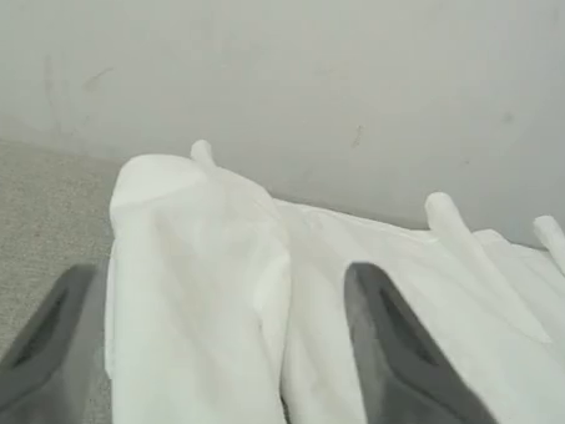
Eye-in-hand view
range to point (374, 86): 52.0 cm
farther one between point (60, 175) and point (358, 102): point (358, 102)
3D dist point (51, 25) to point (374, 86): 26.6 cm
